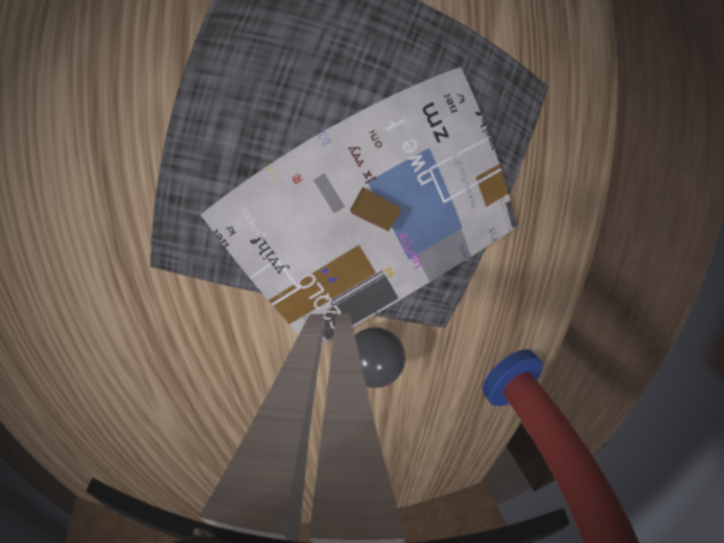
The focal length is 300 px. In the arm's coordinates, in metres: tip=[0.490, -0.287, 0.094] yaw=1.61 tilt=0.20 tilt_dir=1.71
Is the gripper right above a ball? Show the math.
Ball: pixel (379, 357)
Spot straight below the gripper: (316, 249)
Offset right in the image ≈ 0.039 m
Offset up in the image ≈ -0.078 m
Image right, in the arm's axes = (cos(yaw), sin(yaw)) = (cos(1.61), sin(1.61)) = (-0.039, 0.999)
Image up, in the arm's axes = (-sin(yaw), cos(yaw)) = (-0.999, -0.039)
Move = offset right × image right + offset up × image up = 0.039 × (-0.039, 0.999) + (-0.078) × (-0.999, -0.039) = (0.076, 0.042) m
Goal = tip + move = (0.490, -0.287) + (0.076, 0.042) = (0.566, -0.245) m
Distance to move = √(0.076² + 0.042²) = 0.087 m
Lined up (within 0.02 m)? 0.087 ≥ 0.02, so no
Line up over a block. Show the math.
Block: pixel (375, 209)
Spot straight below the gripper: (316, 249)
Offset right in the image ≈ 0.040 m
Offset up in the image ≈ 0.029 m
Image right, in the arm's axes = (cos(yaw), sin(yaw)) = (cos(1.61), sin(1.61)) = (-0.039, 0.999)
Image up, in the arm's axes = (-sin(yaw), cos(yaw)) = (-0.999, -0.039)
Move = offset right × image right + offset up × image up = 0.040 × (-0.039, 0.999) + 0.029 × (-0.999, -0.039) = (-0.031, 0.039) m
Goal = tip + move = (0.490, -0.287) + (-0.031, 0.039) = (0.459, -0.248) m
Distance to move = √((-0.031)² + 0.039²) = 0.050 m
Lined up before moving (within 0.02 m)? 0.050 ≥ 0.02, so no
